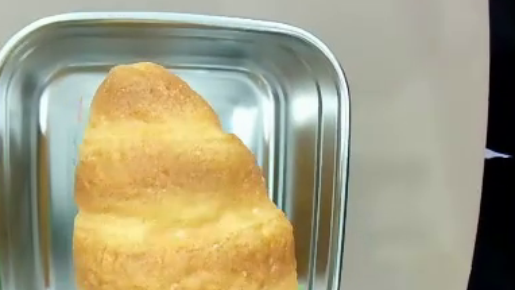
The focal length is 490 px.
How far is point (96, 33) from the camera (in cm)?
16.3
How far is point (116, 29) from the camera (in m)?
0.162
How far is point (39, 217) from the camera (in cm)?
20.4
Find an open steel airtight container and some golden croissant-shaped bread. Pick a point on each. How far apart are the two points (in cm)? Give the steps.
Open steel airtight container: pixel (28, 57), depth ~ 16.2 cm
Golden croissant-shaped bread: pixel (184, 247), depth ~ 10.1 cm
Offset in the image plane ~ 7.9 cm
Depth offset = 16.2 - 10.1 = 6.1 cm
Total distance = sqrt(offset in the image plane**2 + depth offset**2) = sqrt(7.9**2 + 6.1**2) = 10.0 cm
